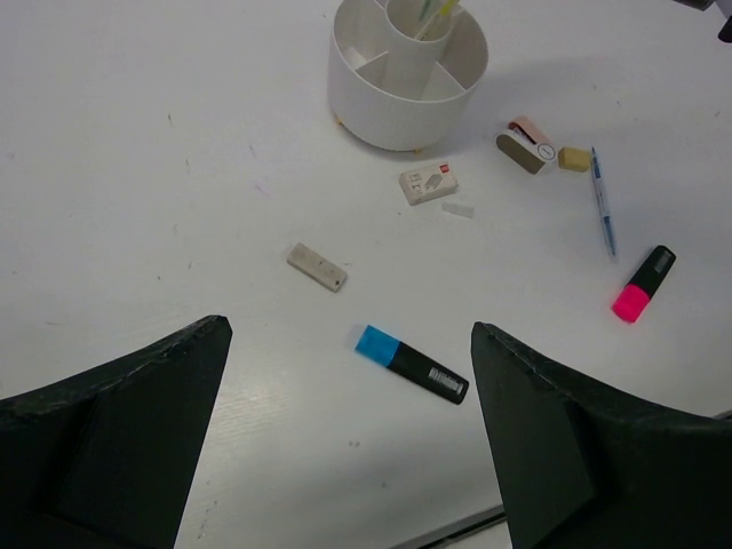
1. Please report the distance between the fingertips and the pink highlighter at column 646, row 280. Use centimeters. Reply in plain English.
Close to 43.2 cm.
